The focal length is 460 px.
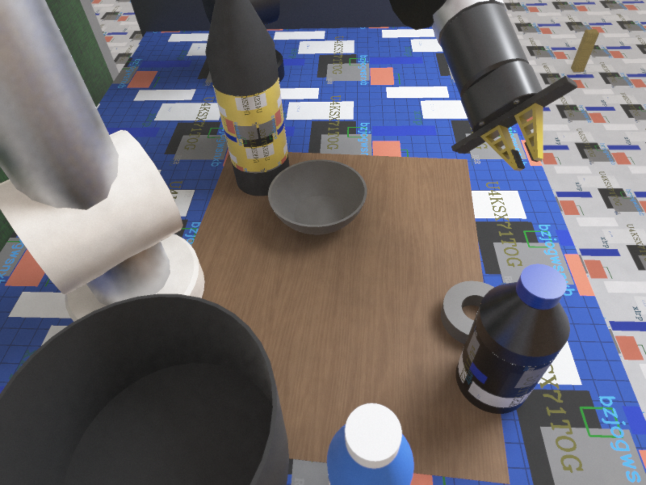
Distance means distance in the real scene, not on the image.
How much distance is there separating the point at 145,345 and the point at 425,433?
264 mm

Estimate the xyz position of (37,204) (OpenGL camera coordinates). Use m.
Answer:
(-0.223, 0.029, -0.360)

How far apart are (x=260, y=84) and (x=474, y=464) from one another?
16.76 inches

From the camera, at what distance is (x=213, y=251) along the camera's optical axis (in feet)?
1.836

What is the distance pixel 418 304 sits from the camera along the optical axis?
1.633ft

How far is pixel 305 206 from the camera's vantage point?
599 millimetres

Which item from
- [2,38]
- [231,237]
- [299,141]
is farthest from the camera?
[299,141]

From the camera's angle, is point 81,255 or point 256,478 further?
point 81,255

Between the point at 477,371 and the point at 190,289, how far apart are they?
0.953ft

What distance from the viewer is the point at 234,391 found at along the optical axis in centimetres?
43.8

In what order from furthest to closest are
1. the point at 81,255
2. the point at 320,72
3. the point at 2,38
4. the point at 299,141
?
the point at 320,72
the point at 299,141
the point at 81,255
the point at 2,38

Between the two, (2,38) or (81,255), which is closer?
(2,38)

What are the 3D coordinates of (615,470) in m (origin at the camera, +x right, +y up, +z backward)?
(0.243, -0.189, -0.383)

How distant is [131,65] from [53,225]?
2.064ft

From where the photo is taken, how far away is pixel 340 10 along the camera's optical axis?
919 mm

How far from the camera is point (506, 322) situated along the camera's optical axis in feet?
1.112

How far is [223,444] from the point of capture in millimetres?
406

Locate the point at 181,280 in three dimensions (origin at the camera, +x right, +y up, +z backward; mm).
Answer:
(-150, -41, -488)

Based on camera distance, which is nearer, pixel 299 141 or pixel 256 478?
pixel 256 478

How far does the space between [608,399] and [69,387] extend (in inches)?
18.70

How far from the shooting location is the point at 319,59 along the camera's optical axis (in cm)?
86.2

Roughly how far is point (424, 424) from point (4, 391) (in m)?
0.333

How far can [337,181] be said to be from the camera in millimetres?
604
